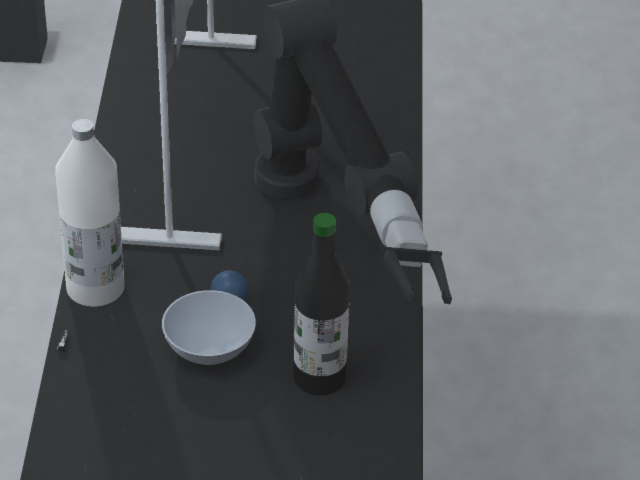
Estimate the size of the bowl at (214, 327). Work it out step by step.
True size ≈ 13.4 cm
Endpoints: (162, 327), (254, 327)
Size in pixels = 254 − 162 = 92 px
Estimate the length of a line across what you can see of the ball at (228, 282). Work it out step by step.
True size ≈ 5.1 cm
Endpoints: (215, 278), (247, 289)
Size in pixels = √((247 − 215)² + (289 − 278)²) = 34 px
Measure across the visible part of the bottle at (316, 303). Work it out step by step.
True size ≈ 7.3 cm
Endpoints: (295, 303), (348, 305)
Size in pixels = √((348 − 295)² + (305 − 303)²) = 53 px
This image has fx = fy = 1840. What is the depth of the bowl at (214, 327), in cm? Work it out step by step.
Distance from the camera = focal length × true size ÷ size in pixels = 1840 × 13.4 ÷ 92 = 268.0 cm
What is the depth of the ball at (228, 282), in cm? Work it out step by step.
Distance from the camera = focal length × true size ÷ size in pixels = 1840 × 5.1 ÷ 34 = 276.0 cm
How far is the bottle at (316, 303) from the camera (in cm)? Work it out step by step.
Distance from the camera = focal length × true size ÷ size in pixels = 1840 × 7.3 ÷ 53 = 253.4 cm
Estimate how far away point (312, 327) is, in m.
2.56
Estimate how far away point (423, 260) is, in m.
2.64
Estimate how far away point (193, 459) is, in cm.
254.8
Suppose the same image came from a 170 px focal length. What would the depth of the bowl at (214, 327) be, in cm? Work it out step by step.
Distance from the camera = focal length × true size ÷ size in pixels = 170 × 13.4 ÷ 92 = 24.8 cm
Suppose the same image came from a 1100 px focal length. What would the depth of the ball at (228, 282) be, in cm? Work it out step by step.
Distance from the camera = focal length × true size ÷ size in pixels = 1100 × 5.1 ÷ 34 = 165.0 cm
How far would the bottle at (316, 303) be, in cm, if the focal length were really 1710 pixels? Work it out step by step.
Distance from the camera = focal length × true size ÷ size in pixels = 1710 × 7.3 ÷ 53 = 235.5 cm
